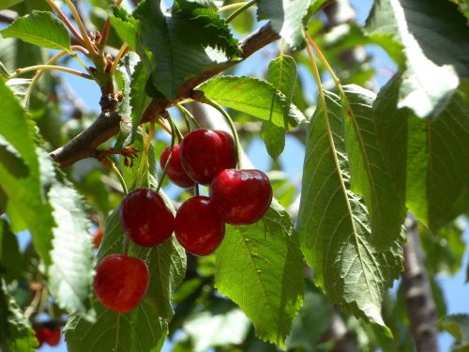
the ripe fruit at (241, 195) real width (centimeters) = 2.2
the green leaf at (340, 224) span across (centimeters) = 4.1
the ripe fruit at (241, 195) range from camera (centimeters) = 43.6
object length the cherry cluster (centimeters) = 7.3
